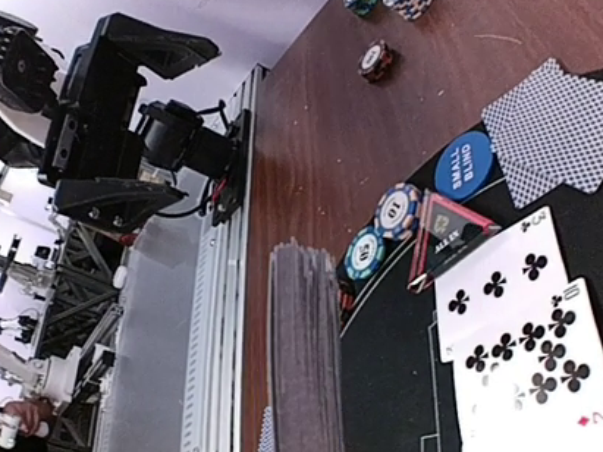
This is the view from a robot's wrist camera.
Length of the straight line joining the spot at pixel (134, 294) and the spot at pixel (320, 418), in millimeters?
Roughly 932 mm.

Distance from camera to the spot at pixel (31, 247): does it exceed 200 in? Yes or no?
No.

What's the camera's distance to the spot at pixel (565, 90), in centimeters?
Roughly 25.2 cm.

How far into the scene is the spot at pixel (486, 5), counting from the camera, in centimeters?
Roughly 35.3 cm.

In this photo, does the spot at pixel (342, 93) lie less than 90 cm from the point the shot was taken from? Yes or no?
Yes.

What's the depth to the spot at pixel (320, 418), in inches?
Roughly 3.0 in.

